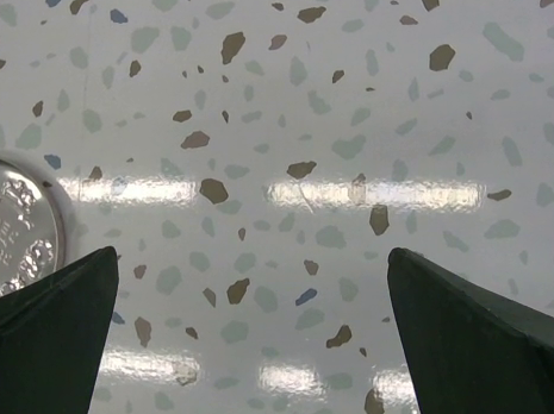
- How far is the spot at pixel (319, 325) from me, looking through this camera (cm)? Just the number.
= 30.9
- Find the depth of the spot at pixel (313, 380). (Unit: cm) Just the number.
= 30.8
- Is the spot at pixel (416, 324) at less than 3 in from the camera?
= no
